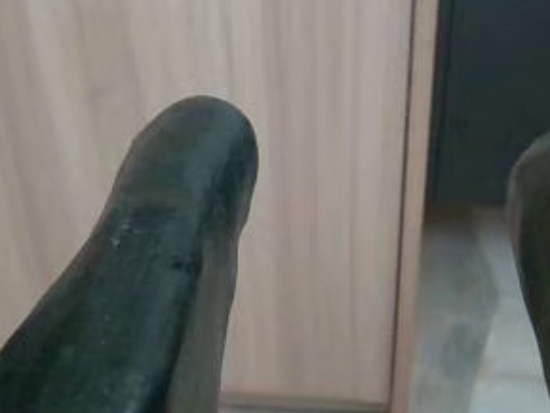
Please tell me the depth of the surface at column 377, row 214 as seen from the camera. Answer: Its depth is about 643mm.
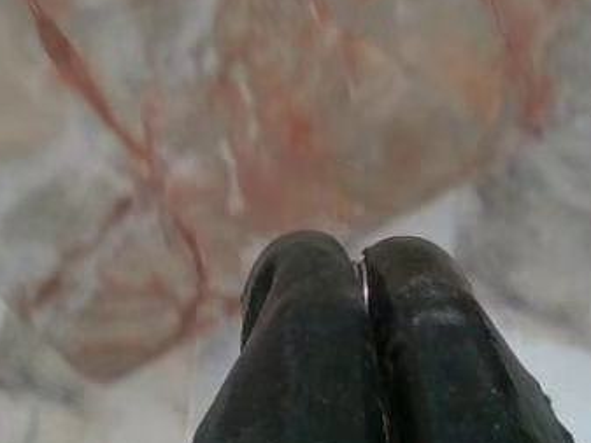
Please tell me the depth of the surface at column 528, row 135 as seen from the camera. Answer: Its depth is about 699mm.
